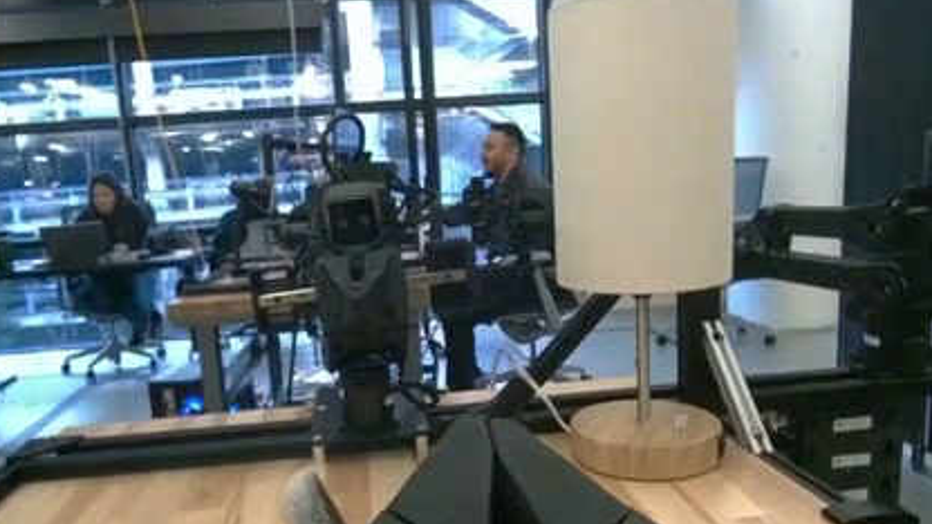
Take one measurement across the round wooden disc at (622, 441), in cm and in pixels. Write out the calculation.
Real span ≈ 13.7 cm
Edges: (570, 441), (720, 441)
Span in pixels = 720 - 570 = 150 px
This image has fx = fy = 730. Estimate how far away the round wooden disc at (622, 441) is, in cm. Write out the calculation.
Depth = focal length × real span / span in pixels = 730 × 13.7 / 150 = 66.7 cm
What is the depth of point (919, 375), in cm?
82.3
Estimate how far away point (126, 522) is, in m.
0.651
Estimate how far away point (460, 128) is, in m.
4.634
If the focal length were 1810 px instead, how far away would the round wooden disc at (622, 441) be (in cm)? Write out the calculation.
Depth = focal length × real span / span in pixels = 1810 × 13.7 / 150 = 165.3 cm
